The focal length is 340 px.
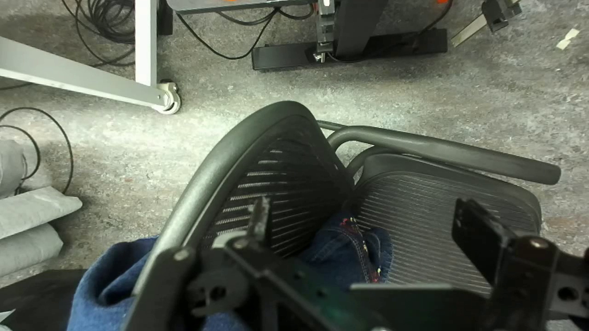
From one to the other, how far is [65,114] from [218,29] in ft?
2.12

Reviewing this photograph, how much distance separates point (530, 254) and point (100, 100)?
1.39 meters

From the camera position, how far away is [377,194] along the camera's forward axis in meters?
0.76

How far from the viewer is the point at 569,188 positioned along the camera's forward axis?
112.7 cm

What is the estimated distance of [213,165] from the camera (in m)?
0.25

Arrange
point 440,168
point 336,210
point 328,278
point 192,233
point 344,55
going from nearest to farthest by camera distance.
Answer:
point 192,233 → point 328,278 → point 336,210 → point 440,168 → point 344,55

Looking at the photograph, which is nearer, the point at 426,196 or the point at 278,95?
the point at 426,196

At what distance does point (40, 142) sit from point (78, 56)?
350 mm

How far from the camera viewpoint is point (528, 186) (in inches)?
44.93

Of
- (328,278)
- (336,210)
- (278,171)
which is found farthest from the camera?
(336,210)

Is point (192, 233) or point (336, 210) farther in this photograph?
point (336, 210)

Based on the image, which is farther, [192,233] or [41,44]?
[41,44]

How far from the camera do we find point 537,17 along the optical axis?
1090 millimetres

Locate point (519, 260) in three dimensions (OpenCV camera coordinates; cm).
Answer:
(6.4, 2.7, 9.7)

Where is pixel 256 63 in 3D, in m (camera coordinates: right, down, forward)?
(-0.128, -0.338, 1.114)

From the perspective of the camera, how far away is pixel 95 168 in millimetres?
1239

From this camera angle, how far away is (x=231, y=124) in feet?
3.92

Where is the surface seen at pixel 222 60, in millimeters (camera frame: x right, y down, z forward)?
(-255, -366, 1175)

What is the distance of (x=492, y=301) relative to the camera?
0.260 feet

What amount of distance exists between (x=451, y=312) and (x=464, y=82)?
120.5cm

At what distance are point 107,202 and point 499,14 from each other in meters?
1.35

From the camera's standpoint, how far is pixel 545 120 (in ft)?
3.67

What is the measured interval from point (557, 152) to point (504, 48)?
1.270 ft
